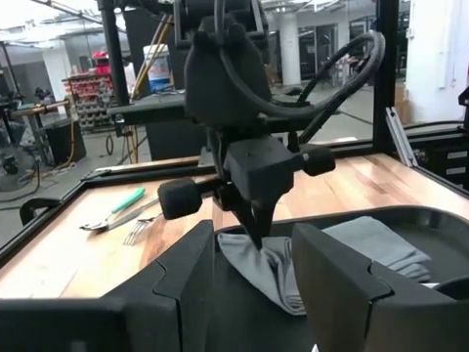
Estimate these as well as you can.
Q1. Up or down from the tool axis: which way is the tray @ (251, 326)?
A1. down

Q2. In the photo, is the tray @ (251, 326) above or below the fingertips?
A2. below

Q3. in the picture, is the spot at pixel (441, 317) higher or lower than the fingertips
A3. lower

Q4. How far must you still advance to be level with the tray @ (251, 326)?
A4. 14.4 cm

